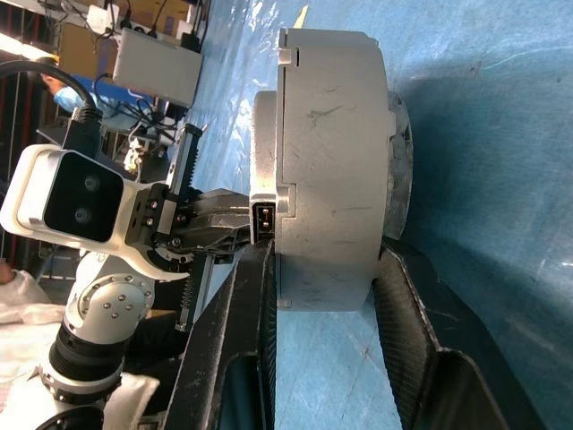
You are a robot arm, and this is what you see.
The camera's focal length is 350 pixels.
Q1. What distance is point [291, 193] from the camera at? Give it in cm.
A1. 8.2 centimeters.

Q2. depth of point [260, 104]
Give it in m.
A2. 0.101 meters.

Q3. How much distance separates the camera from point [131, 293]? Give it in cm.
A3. 26.2 centimeters.

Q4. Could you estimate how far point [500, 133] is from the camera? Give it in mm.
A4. 102 millimeters.

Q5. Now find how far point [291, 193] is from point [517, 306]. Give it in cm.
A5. 6.4 centimeters.

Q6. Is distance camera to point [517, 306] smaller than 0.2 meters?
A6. Yes.

